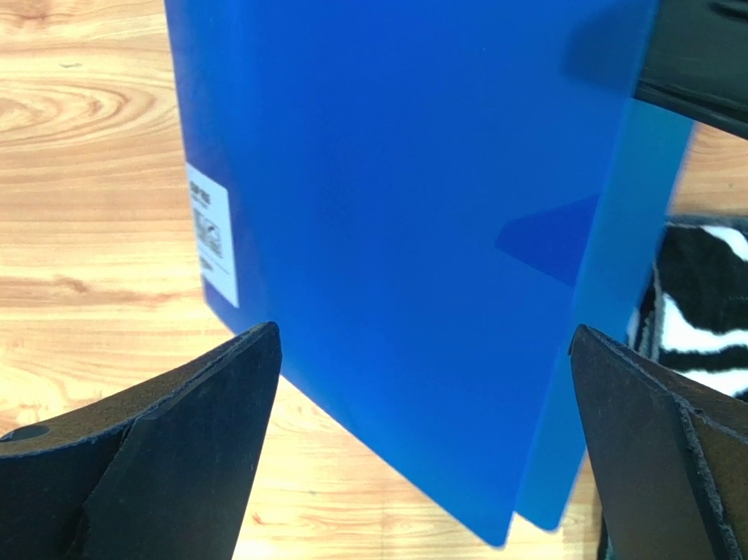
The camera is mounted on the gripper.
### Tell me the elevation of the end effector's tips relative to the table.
The tips are 189 mm up.

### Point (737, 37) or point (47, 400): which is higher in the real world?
It's point (737, 37).

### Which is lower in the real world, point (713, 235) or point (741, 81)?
Point (713, 235) is lower.

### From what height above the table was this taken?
It's 333 mm up.

